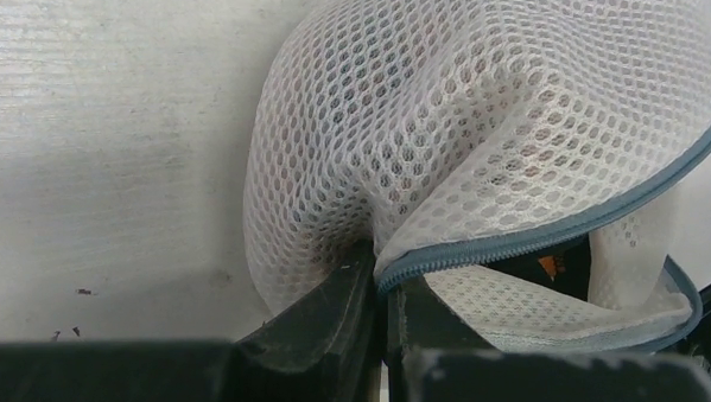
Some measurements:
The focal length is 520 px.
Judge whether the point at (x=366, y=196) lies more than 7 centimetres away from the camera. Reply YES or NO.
YES
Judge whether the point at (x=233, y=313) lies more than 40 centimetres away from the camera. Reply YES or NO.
NO
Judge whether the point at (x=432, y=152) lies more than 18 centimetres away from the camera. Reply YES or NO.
NO
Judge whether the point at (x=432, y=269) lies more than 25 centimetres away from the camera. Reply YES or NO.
NO
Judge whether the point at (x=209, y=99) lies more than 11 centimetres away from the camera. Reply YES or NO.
YES
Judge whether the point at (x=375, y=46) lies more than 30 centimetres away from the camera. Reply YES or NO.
NO
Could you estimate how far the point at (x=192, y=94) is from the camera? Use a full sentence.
The depth at the point at (x=192, y=94) is 16.7 centimetres.
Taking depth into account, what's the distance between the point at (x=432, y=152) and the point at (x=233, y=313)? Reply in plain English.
Straight-line distance, the point at (x=432, y=152) to the point at (x=233, y=313): 10.0 centimetres.
